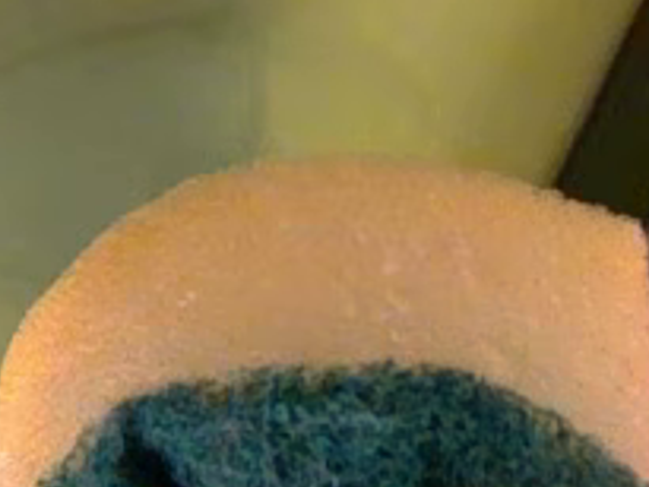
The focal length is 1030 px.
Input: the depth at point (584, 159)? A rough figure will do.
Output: I'd say 8 inches.
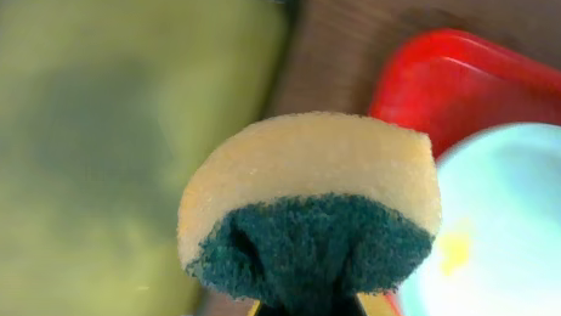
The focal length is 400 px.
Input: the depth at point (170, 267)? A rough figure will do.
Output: I'd say 10 inches.
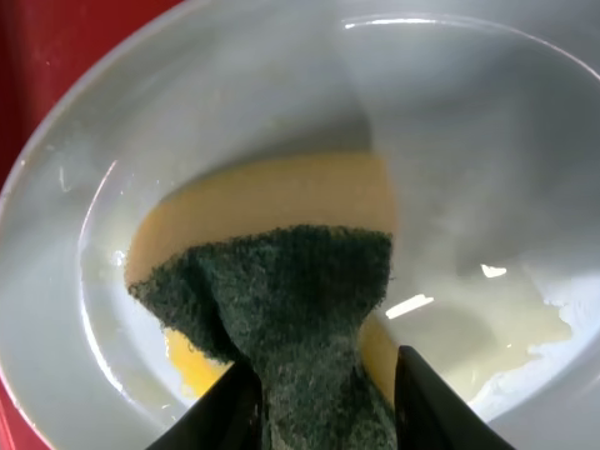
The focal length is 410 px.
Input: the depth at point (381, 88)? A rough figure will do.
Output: I'd say 3 inches.
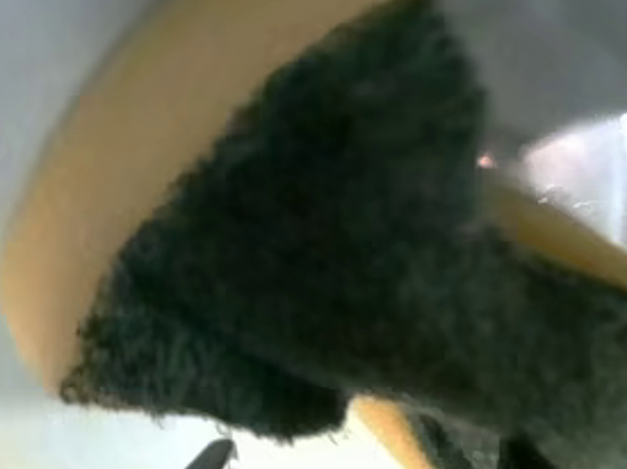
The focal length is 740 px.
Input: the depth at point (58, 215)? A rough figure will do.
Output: I'd say 3 inches.
